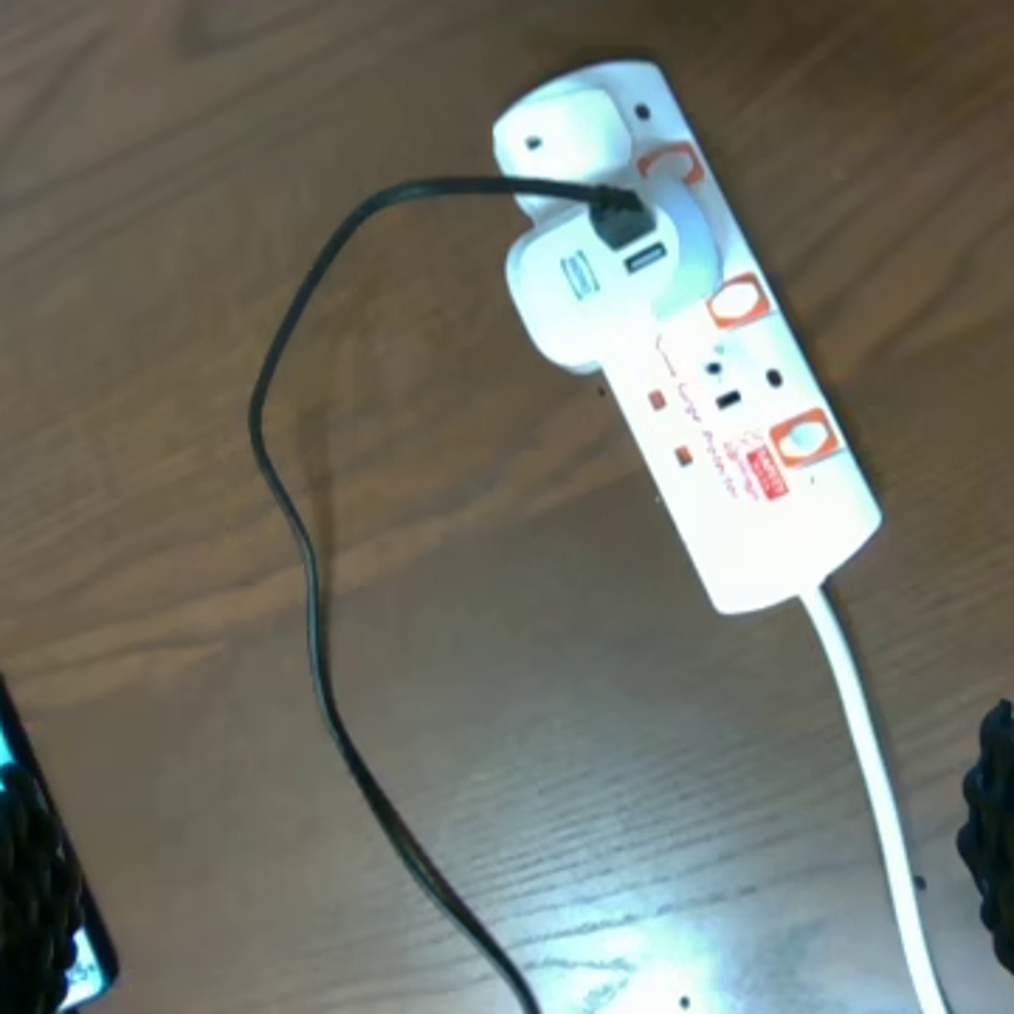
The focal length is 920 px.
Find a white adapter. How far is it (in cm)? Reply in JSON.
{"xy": [640, 294], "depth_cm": 29.7}
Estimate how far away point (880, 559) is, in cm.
33.1
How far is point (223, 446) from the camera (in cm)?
40.2
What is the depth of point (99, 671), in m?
0.417
